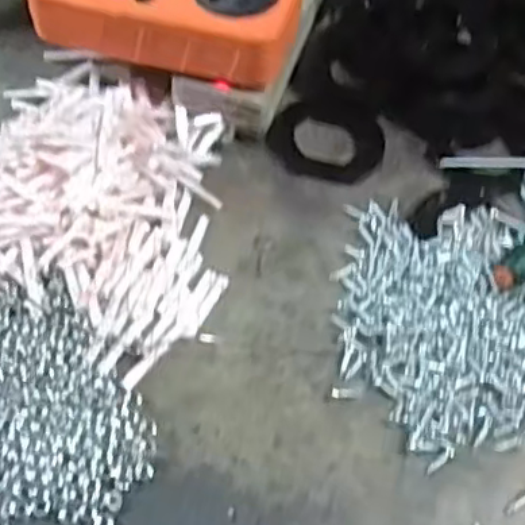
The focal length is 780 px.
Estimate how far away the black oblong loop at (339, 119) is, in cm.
40.8
